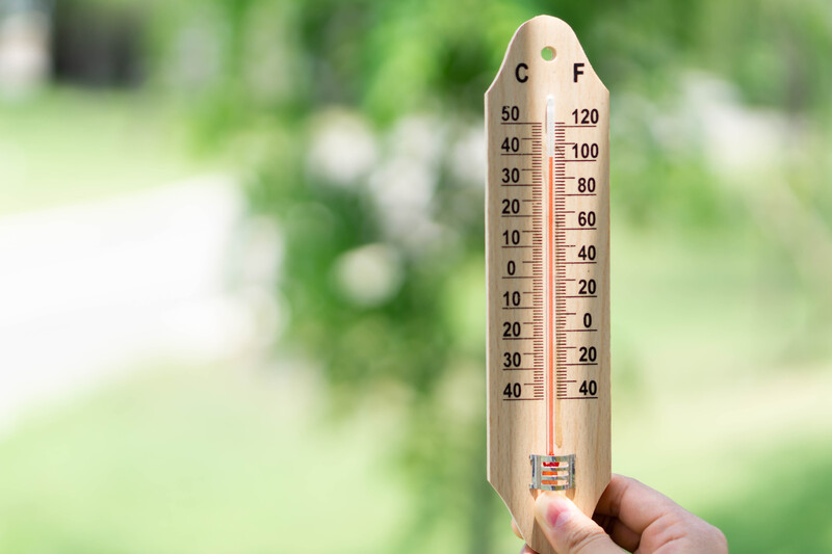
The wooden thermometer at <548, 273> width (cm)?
around 4.3 cm

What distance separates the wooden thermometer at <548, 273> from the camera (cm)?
around 45.2 cm

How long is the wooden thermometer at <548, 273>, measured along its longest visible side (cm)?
around 20.0 cm

